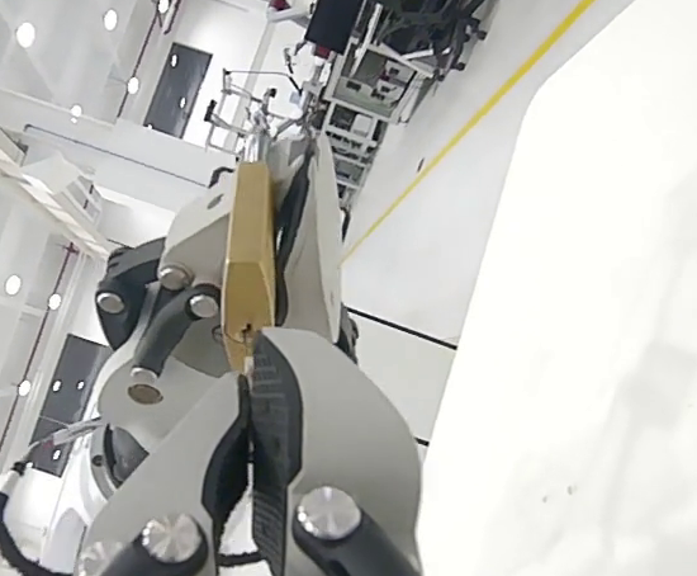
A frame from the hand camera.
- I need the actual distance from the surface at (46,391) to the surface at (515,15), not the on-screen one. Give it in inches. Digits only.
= 200.7
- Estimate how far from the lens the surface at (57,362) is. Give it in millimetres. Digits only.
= 5846
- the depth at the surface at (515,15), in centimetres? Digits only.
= 355.2
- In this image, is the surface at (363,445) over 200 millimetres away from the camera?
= No.
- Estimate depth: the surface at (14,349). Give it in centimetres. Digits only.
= 575.5
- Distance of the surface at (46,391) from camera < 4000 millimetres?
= No.
